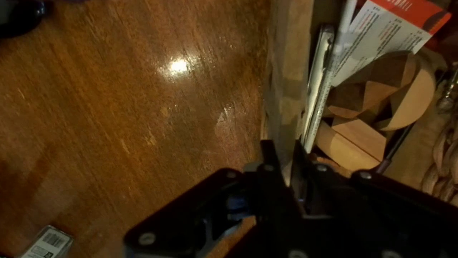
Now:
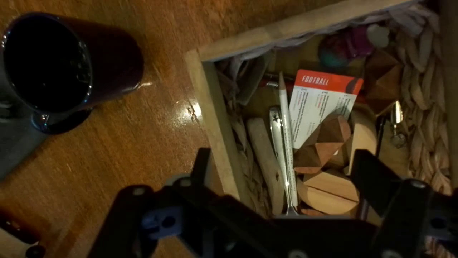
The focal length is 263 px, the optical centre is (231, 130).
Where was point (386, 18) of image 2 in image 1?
out of view
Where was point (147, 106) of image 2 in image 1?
[117, 17]
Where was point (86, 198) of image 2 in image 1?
[46, 133]
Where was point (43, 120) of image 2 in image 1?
out of view
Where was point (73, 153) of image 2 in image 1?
[26, 75]
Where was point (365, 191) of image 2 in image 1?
on the gripper
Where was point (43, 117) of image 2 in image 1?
out of view
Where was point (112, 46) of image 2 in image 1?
out of view
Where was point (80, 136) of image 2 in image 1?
[32, 54]
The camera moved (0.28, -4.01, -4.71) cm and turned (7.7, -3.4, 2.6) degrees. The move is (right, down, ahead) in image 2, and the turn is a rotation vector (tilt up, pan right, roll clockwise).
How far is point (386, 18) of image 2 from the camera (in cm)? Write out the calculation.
Same point in image 1: out of view, so can't triangulate
Depth by eye ≈ 22.8 cm
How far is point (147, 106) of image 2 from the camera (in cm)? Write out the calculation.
Same point in image 1: (117, 17)
Lens distortion: small
Corrected for the turn = (117, 17) rotated by (-7.7, 3.4, -2.6) degrees = (136, 63)
Shift in y = 63 - 106 = -43 px
Pixels from centre = 63 - 130 = -67 px
Depth = (focal length · move down - pixels from centre · move ahead) / shift = (263 · (-4.01) - (-67) · (-4.71)) / (-43) = (-1054.63 - 315.57) / (-43) = -1370.2 / (-43) = 31.9 cm
